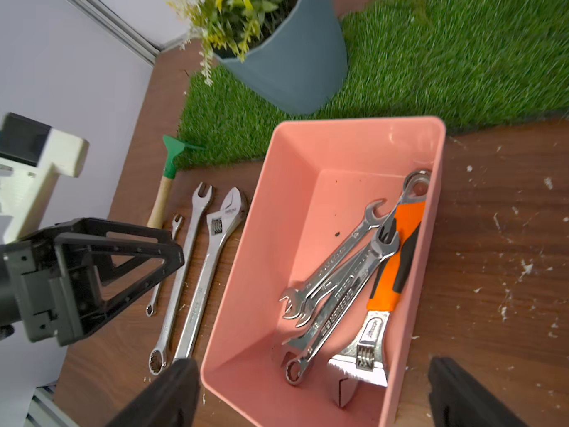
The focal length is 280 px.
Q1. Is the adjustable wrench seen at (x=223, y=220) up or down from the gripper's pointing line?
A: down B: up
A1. A

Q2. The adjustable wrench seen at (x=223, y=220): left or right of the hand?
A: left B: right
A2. A

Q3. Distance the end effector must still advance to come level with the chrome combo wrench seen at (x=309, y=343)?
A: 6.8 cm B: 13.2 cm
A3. B

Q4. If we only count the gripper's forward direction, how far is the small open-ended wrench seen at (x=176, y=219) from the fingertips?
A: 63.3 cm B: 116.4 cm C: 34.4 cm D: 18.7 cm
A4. C

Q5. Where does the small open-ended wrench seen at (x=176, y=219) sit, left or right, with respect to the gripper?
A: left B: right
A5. A

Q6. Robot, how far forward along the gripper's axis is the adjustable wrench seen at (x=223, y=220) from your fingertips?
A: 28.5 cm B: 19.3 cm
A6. A

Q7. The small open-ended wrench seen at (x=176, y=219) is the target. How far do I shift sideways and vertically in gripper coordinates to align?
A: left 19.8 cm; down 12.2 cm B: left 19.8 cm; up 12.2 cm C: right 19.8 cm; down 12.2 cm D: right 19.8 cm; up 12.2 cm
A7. A

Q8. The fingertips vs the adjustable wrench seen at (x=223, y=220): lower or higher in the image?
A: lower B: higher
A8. A

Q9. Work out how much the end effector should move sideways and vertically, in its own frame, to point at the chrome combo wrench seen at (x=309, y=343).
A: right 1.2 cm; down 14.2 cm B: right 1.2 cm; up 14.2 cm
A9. A

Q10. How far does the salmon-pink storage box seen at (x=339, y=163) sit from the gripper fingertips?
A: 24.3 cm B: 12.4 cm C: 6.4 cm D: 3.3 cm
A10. A

